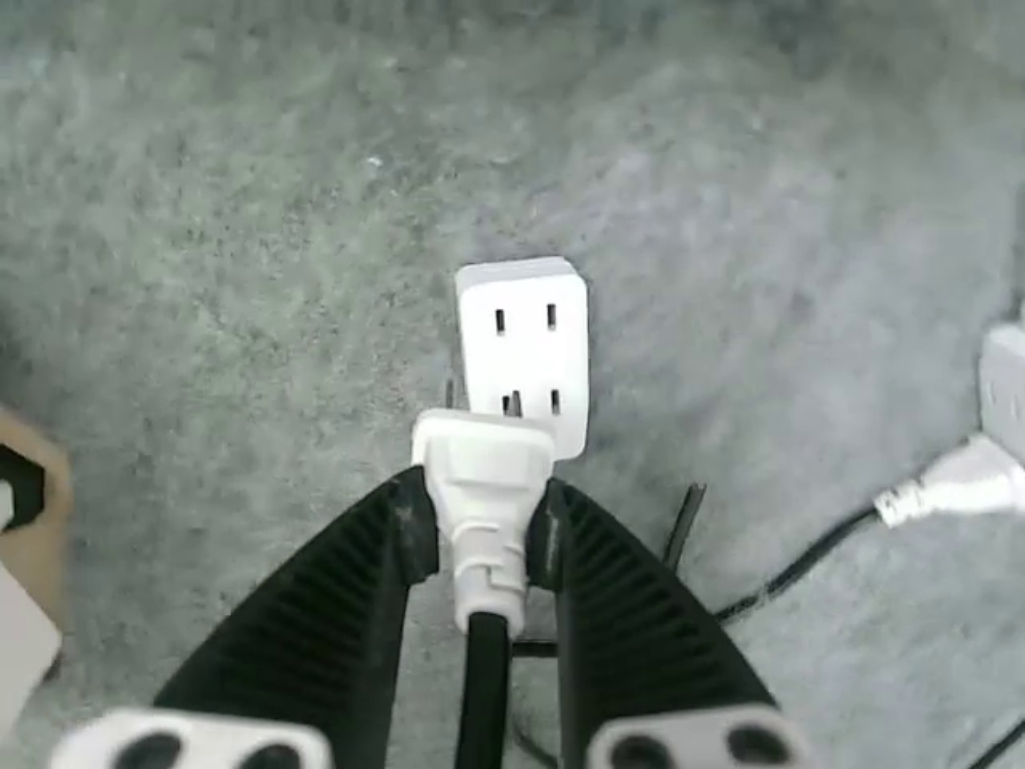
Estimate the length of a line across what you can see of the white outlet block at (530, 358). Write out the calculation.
Real span ≈ 3.0 cm
Edges: (463, 358), (588, 358)
Apparent span = 588 − 463 = 125 px
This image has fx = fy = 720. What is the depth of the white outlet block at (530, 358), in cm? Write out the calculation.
Depth = focal length × real span ÷ apparent span = 720 × 3.0 ÷ 125 = 17.3 cm
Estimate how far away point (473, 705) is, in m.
0.102
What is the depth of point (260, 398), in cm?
18.5
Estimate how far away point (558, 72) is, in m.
0.167
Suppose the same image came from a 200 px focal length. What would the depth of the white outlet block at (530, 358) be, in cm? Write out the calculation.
Depth = focal length × real span ÷ apparent span = 200 × 3.0 ÷ 125 = 4.8 cm
